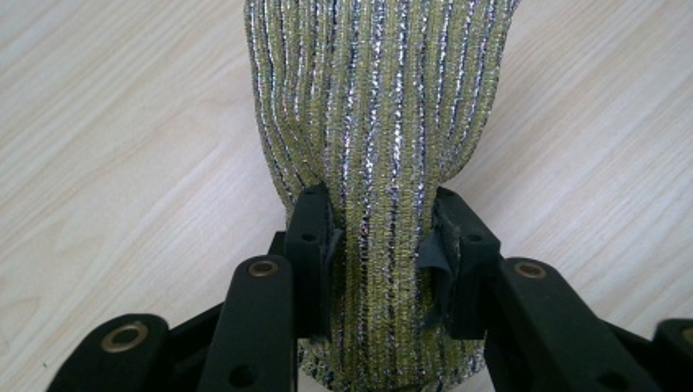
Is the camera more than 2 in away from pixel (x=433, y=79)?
yes
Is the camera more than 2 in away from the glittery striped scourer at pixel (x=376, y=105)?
yes
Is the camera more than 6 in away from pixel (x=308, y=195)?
no
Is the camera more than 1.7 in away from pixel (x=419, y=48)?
yes
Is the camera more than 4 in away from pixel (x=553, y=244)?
yes
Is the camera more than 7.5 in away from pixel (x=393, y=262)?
no
